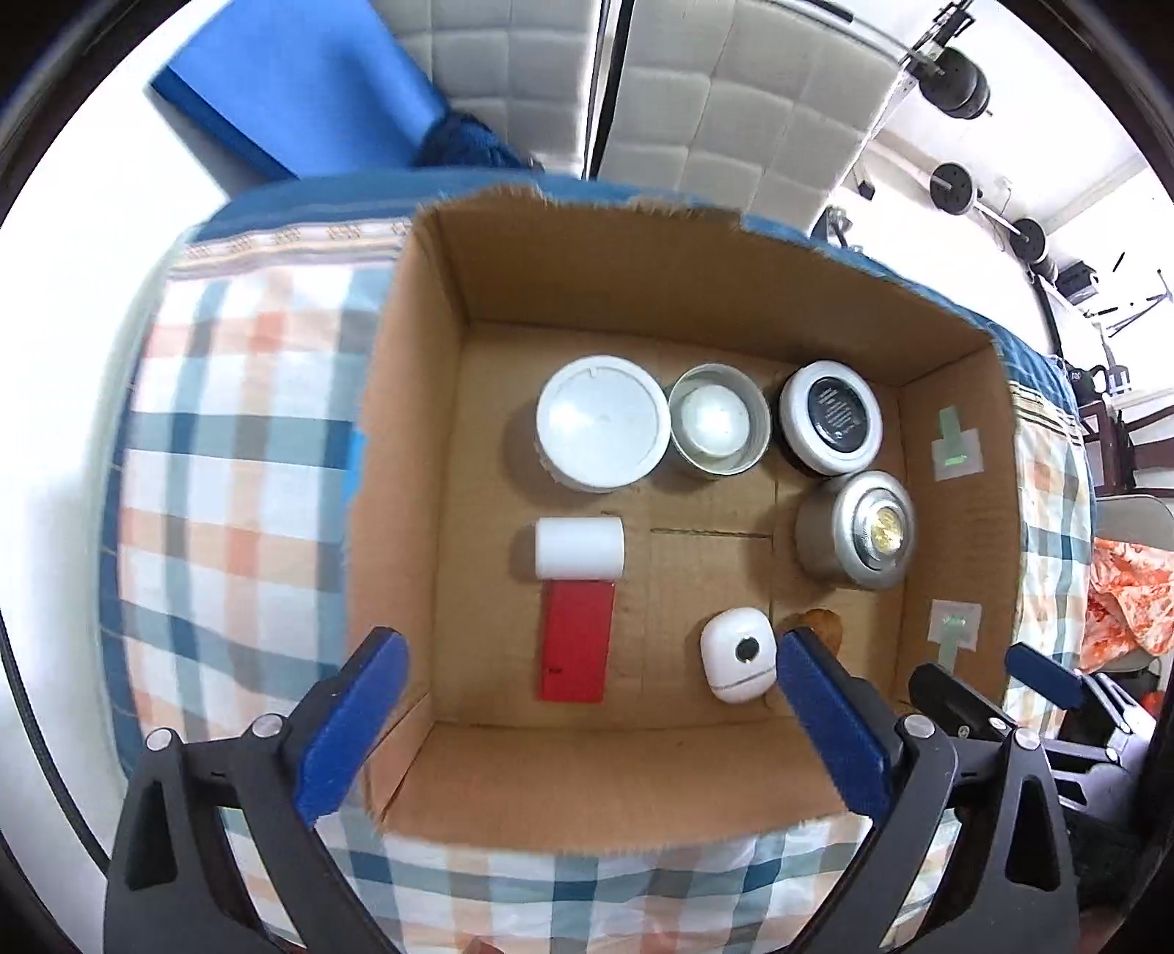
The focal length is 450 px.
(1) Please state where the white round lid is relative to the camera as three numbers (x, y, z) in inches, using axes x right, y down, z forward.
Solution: [0.3, -1.5, 8.5]
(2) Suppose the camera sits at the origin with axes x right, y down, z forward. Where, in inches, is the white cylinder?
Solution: [-0.2, 0.8, 8.7]
